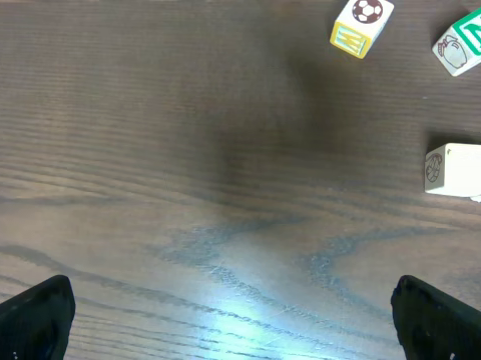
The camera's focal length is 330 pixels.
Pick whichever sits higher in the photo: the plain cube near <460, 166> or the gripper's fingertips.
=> The plain cube near <460, 166>.
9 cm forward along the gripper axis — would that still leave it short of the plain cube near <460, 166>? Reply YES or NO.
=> YES.
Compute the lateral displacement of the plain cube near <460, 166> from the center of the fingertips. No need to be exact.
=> Right 0.15 m.
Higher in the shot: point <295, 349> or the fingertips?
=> The fingertips.
